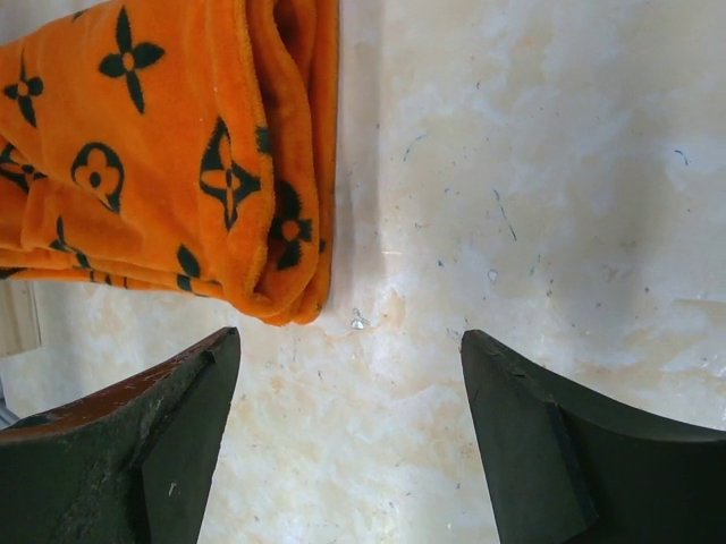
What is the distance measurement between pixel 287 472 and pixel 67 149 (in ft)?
0.905

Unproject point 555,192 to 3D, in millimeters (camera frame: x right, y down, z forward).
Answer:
(78, -34, 179)

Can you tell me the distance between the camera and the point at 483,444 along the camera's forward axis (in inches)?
4.86

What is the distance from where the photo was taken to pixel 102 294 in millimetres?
423

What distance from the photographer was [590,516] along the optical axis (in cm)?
6.7

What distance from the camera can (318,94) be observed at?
8.68 inches

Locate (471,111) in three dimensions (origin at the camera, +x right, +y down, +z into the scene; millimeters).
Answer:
(47, -71, 192)

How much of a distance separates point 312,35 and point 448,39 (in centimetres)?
6.5

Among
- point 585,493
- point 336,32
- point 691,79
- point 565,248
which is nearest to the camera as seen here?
point 585,493

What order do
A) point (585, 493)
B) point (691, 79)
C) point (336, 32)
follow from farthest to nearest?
point (336, 32)
point (691, 79)
point (585, 493)

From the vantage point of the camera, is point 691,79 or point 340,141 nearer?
point 691,79

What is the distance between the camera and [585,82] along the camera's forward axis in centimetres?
16.6

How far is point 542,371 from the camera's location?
0.103m

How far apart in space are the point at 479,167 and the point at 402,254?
57mm

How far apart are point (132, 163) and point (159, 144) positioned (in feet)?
0.116

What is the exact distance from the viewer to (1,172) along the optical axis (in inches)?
15.02

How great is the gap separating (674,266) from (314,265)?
146 mm

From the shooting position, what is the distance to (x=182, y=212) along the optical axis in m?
0.260

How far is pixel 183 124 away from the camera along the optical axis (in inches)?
9.29

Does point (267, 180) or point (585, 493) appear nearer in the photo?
point (585, 493)

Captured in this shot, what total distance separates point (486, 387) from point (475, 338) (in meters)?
0.019

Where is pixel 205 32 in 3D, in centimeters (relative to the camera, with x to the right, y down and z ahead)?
(-7.0, -10.9, 19.7)

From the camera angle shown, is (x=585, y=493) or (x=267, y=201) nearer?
(x=585, y=493)
